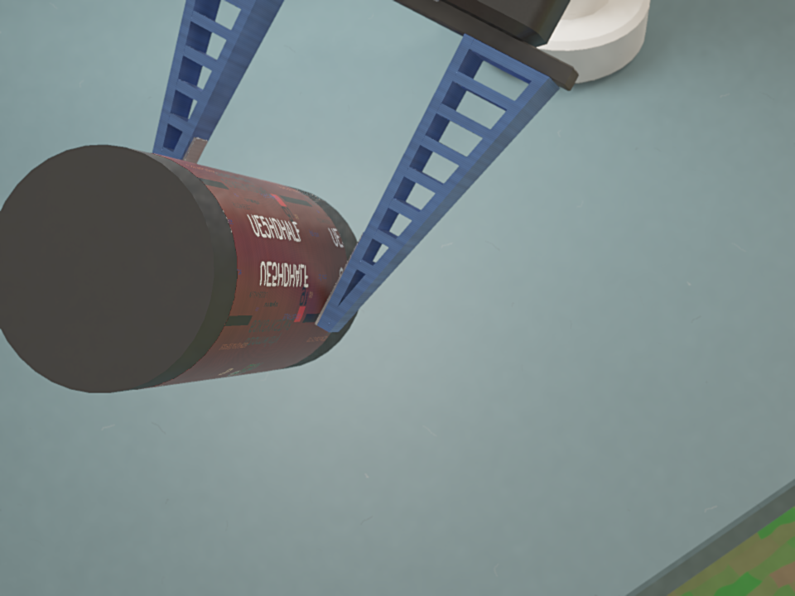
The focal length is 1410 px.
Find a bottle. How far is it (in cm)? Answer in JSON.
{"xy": [163, 271], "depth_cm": 33.5}
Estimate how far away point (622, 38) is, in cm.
87.8
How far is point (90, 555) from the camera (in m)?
0.68
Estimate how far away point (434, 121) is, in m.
0.41
